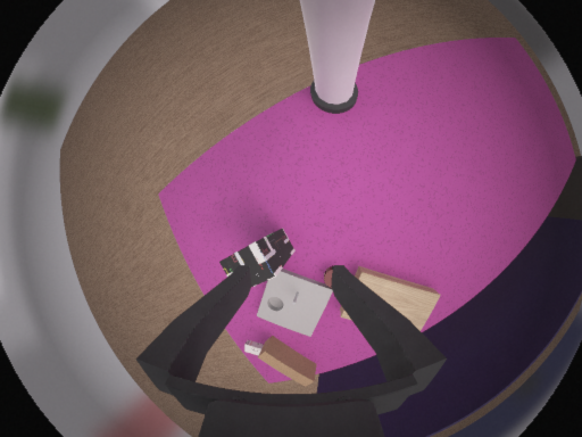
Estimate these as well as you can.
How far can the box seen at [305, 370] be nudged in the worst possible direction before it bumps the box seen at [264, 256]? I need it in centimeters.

16.8

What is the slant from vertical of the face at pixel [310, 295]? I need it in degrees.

90

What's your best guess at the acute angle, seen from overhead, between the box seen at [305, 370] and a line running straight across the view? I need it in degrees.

38

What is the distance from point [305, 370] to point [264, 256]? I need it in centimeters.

30.1

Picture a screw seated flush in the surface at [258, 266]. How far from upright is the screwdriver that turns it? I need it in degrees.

0

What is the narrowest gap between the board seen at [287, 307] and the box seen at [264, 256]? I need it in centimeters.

0.7

